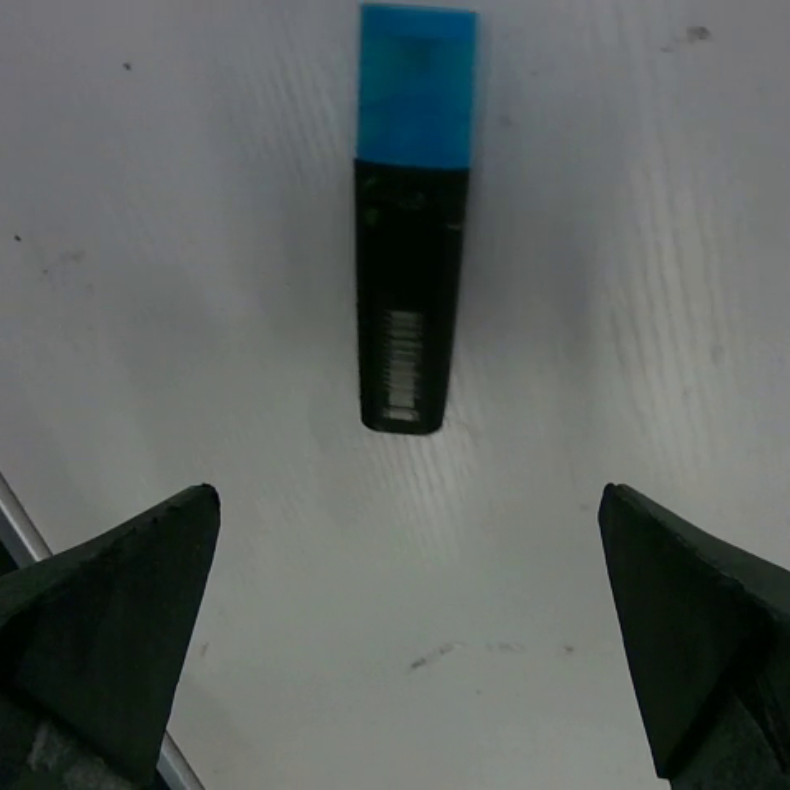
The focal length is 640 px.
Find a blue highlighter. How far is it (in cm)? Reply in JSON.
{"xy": [418, 50], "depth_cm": 14.0}
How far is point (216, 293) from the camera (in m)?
0.182
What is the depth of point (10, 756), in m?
0.076
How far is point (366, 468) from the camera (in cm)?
20.2
